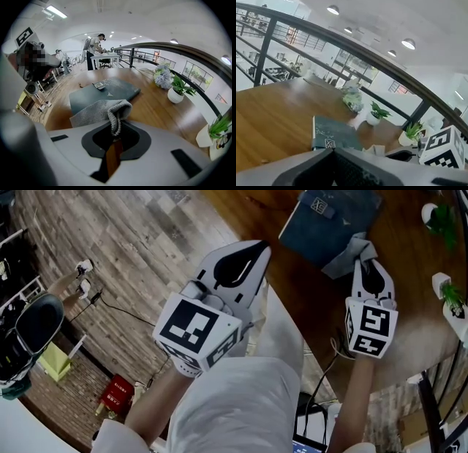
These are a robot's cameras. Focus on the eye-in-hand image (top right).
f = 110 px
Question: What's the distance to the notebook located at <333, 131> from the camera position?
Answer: 282 mm.

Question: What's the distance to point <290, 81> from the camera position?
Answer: 409 mm.

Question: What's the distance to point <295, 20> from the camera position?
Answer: 686 mm.

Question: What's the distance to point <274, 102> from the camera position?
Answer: 261 mm.

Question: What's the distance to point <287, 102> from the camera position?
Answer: 296 mm.

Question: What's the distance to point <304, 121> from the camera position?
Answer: 273 mm.

